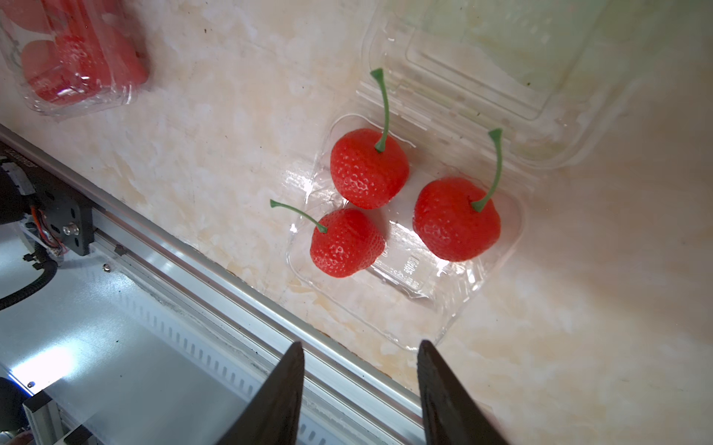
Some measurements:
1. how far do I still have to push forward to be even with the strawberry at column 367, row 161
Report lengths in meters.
About 0.052 meters along the axis.
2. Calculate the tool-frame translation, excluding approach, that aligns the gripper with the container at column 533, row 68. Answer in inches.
Move 3.1 inches right and 3.7 inches up.
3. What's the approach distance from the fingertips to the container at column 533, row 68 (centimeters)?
The container at column 533, row 68: 6.7 centimeters.
